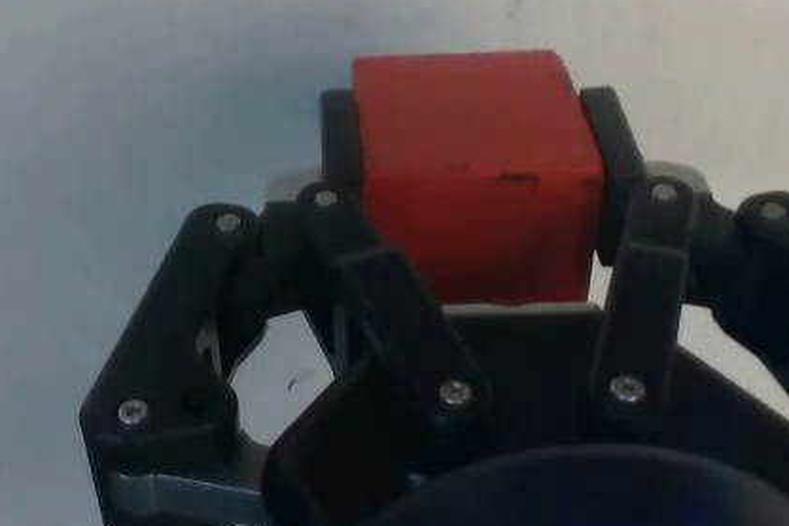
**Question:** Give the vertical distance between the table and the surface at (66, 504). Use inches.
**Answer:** About 0.0 inches

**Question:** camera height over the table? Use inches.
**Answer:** About 12.4 inches

